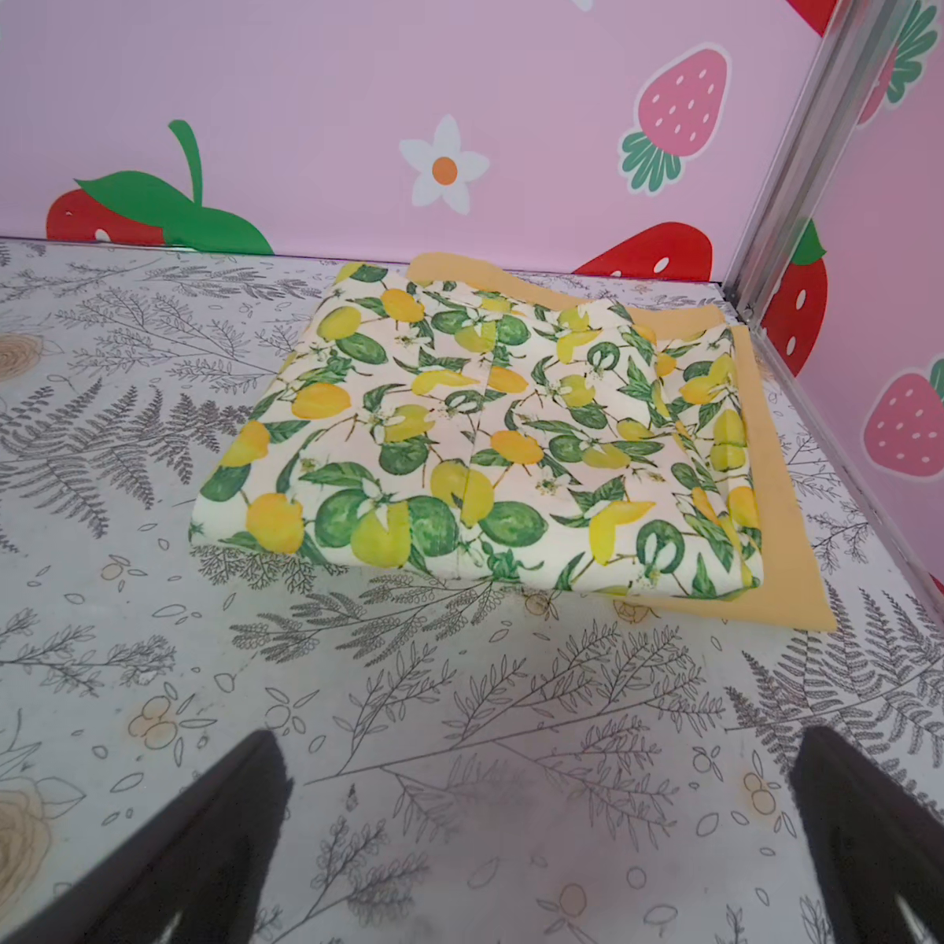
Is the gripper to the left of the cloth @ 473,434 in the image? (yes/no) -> no
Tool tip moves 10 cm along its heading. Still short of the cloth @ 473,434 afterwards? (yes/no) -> yes
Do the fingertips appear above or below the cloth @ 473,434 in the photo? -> below
